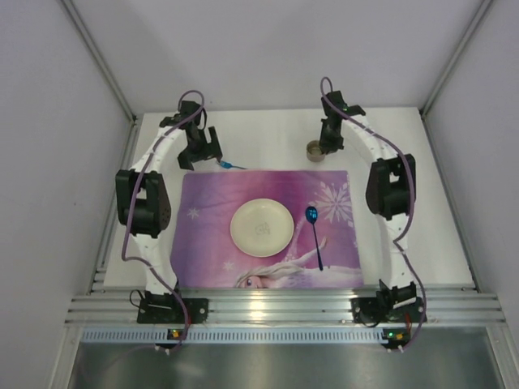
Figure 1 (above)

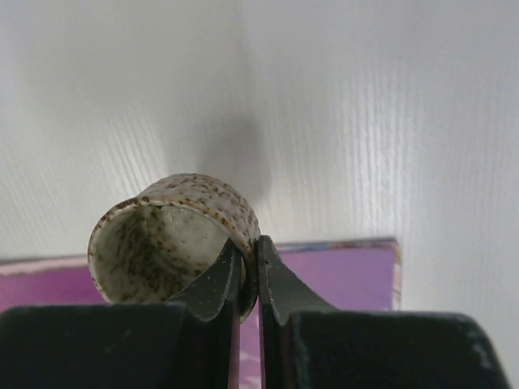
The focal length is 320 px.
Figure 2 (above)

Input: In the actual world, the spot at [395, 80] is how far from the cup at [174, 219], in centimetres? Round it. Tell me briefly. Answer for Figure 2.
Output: Roughly 13 centimeters in a straight line.
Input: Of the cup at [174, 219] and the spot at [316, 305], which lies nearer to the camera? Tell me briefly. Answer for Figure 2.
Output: Going with the spot at [316, 305].
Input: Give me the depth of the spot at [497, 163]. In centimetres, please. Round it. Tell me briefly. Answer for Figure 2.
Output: Looks like 18 centimeters.
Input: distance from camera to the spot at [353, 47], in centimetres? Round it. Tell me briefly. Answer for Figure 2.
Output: It's about 16 centimeters away.
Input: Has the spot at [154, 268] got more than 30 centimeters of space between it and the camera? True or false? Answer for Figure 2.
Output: false
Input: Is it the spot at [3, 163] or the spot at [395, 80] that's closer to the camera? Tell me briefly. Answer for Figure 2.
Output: The spot at [395, 80] sits closer.
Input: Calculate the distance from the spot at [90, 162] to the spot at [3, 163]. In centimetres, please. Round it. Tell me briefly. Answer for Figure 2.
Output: approx 6 centimeters
